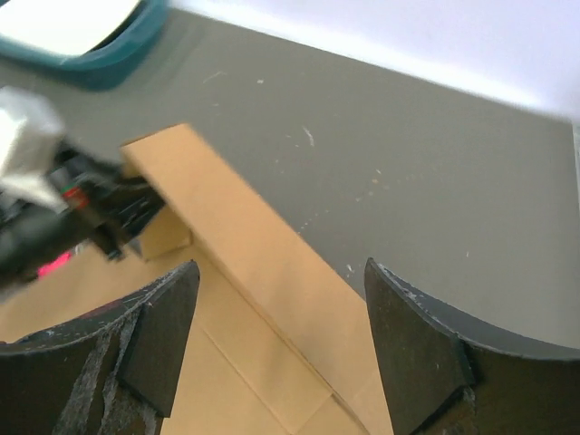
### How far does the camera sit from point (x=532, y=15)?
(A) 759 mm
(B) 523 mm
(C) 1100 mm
(B) 523 mm

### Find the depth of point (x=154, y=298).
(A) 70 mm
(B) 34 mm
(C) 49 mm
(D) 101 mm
(D) 101 mm

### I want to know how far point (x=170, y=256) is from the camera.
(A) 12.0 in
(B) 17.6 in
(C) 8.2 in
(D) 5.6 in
(B) 17.6 in

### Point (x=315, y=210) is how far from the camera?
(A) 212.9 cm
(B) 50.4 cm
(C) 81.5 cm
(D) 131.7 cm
(B) 50.4 cm

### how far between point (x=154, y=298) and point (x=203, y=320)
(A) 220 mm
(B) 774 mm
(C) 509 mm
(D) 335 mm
(D) 335 mm

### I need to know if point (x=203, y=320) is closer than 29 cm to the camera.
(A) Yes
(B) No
(B) No

